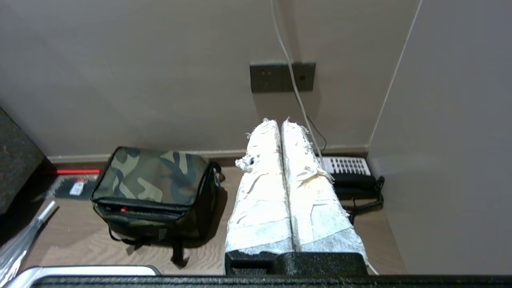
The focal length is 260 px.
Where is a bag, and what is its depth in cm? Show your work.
Pixel: (154, 181)
Endpoints: (99, 176), (214, 219)
Size in pixels = √((214 - 99)² + (219 - 176)²) = 123 px
True size ≈ 35.8 cm
Depth = focal length · true size / size in pixels = 260 · 35.8 / 123 = 75.7 cm
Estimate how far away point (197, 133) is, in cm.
86.9
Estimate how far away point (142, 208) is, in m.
0.681
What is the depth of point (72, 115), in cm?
80.9
